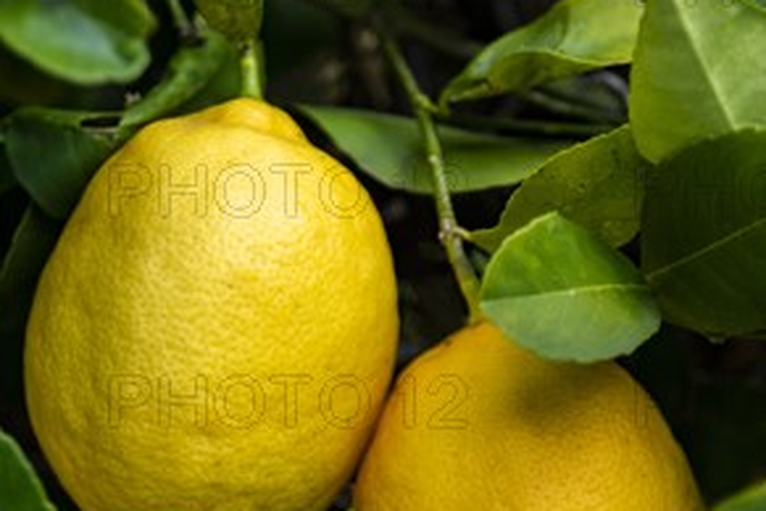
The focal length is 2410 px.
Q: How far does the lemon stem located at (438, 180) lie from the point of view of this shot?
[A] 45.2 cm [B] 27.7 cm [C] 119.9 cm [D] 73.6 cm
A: A
